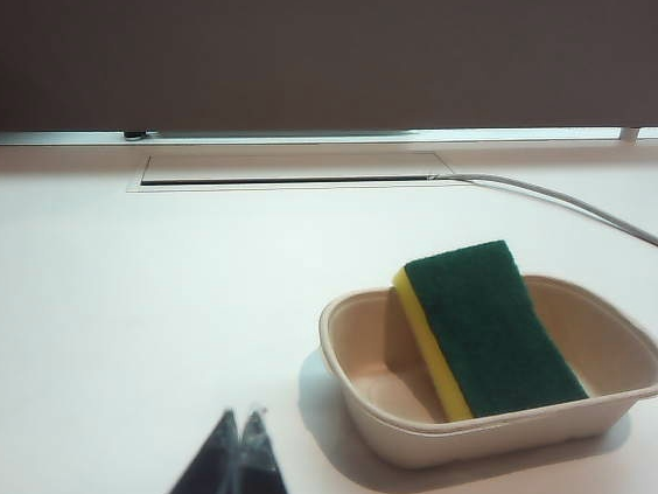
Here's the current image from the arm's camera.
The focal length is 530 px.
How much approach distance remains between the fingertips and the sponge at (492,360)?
15 cm
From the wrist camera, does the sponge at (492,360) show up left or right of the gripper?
right
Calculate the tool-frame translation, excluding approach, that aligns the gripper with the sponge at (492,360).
11 cm right, 12 cm down
